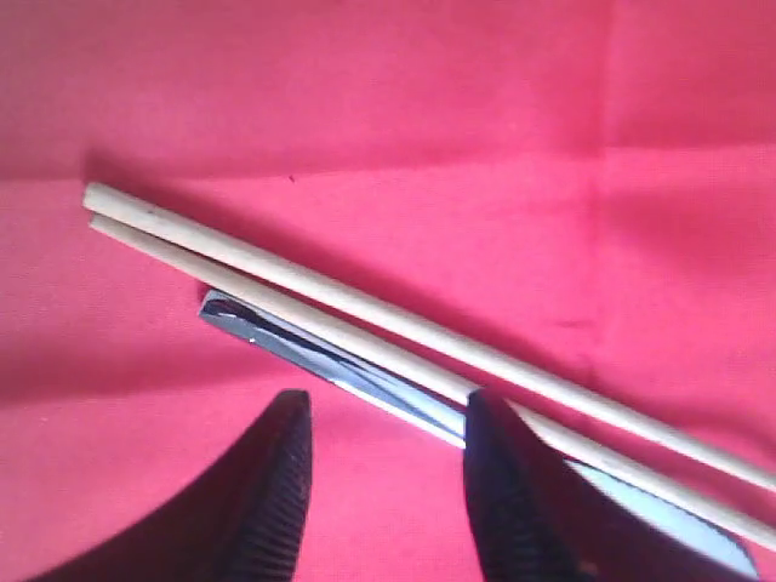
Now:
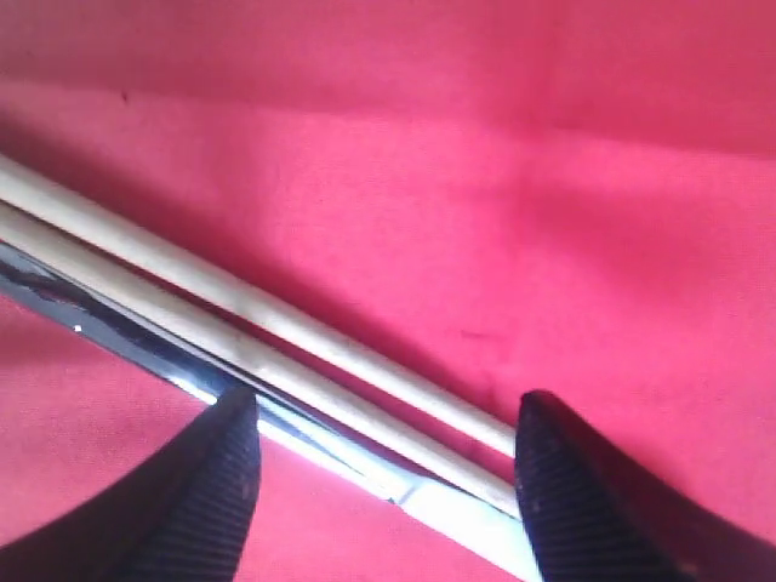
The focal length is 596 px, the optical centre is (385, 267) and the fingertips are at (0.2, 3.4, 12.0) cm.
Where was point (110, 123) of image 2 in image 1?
[282, 198]
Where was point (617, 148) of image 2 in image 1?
[663, 154]
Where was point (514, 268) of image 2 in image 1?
[593, 264]
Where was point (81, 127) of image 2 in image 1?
[264, 204]
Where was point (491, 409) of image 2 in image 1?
[593, 386]
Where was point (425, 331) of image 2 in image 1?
[528, 325]
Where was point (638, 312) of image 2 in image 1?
[708, 287]
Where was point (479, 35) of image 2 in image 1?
[540, 88]
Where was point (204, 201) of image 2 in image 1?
[348, 243]
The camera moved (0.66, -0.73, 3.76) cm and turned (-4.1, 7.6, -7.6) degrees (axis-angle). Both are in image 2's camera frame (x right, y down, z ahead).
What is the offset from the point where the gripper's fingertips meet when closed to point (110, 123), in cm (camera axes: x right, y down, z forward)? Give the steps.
Match in image 1: (282, 198)
Lens distortion: small
Without the rotation = (282, 198) rotated by (4.1, -7.6, 7.6) degrees = (210, 132)
Parallax in x = 210 - 110 = 100 px
Pixels from centre = 210 - 385 = -175 px
Depth = (focal length · move right - pixels from centre · move ahead) / parallax = (596 · 0.66 - (-175) · 3.76) / 100 = (393.36 - (-658)) / 100 = 1051.36 / 100 = 10.5 cm
Right of the camera = (x - centre x) · depth / focal length = (110 - 385) · 10.5 / 596 = -4.8 cm
Down from the camera = (y - centre y) · depth / focal length = (123 - 267) · 10.5 / 596 = -2.5 cm
From the fingertips = (right, down, depth) - fingertips = (-4.8, -2.5, 10.5) - (0.2, 3.4, 12.0) = (-5.0, -5.9, -1.5) cm
Between the fingers? no
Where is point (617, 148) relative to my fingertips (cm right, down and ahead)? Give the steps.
Match in image 1: (663, 154)
Lens distortion: small, but the parallax is too slight for a reliable depth
Estimated depth ≈ 13.2 cm
Right of the camera = (x - centre x) · depth / focal length = (617 - 385) · 13.2 / 596 = 5.1 cm
Down from the camera = (y - centre y) · depth / focal length = (148 - 267) · 13.2 / 596 = -2.6 cm
From the fingertips = (right, down, depth) - fingertips = (5.1, -2.6, 13.2) - (0.2, 3.4, 12.0) = (4.9, -6.0, 1.2) cm
Between the fingers? no
